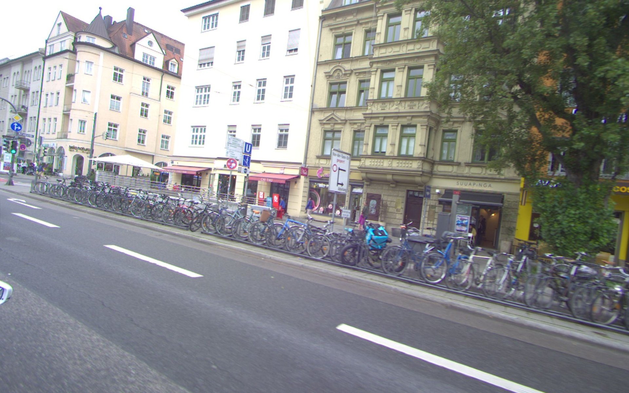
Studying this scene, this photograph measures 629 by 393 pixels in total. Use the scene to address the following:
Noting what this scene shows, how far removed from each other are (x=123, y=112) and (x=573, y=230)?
172 feet

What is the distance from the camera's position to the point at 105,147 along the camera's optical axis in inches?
1766

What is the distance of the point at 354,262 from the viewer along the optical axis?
7972mm

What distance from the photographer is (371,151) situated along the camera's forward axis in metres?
20.1

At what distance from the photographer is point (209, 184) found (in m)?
27.6

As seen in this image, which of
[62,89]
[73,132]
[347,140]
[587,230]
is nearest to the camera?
[587,230]

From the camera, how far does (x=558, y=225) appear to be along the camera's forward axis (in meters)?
9.83

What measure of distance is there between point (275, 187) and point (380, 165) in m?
9.30

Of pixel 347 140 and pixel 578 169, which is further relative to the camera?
pixel 347 140

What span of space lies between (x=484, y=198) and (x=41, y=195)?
23.6m

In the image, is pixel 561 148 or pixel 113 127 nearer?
pixel 561 148

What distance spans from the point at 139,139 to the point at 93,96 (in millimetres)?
7385

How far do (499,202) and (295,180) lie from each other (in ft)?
44.5

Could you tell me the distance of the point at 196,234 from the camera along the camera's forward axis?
1046cm

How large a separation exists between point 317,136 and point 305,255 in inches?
632

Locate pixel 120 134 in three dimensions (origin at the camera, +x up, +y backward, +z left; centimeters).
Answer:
(979, -4614, 2785)

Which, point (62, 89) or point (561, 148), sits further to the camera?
point (62, 89)

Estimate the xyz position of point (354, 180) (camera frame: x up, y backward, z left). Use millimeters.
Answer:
(1629, -21745, -2580)

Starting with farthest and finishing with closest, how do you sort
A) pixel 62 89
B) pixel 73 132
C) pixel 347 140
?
pixel 62 89 → pixel 73 132 → pixel 347 140

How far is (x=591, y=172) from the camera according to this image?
31.7 ft

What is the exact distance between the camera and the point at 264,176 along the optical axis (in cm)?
2402

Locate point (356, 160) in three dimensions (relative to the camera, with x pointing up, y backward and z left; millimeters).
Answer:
(2896, -21794, -2755)

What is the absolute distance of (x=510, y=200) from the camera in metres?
17.0
